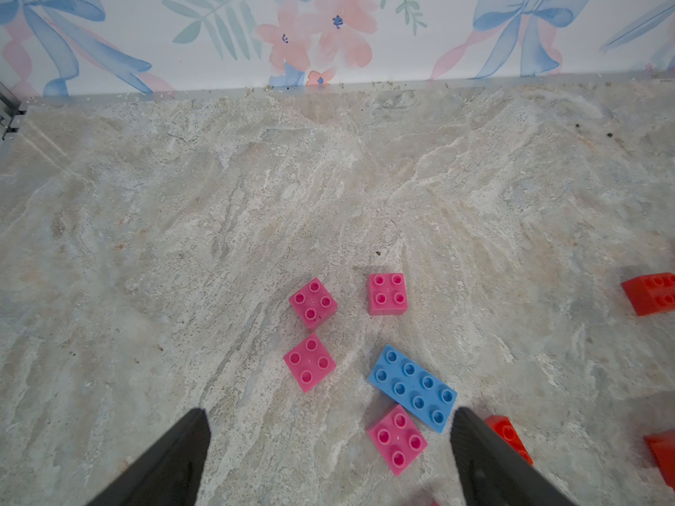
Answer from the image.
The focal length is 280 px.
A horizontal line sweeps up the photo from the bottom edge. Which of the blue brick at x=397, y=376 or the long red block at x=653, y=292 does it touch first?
The blue brick
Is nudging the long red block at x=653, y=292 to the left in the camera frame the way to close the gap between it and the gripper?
Yes
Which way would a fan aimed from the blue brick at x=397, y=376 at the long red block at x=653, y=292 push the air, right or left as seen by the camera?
Right
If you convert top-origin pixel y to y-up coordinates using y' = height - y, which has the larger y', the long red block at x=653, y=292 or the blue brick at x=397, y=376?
The long red block
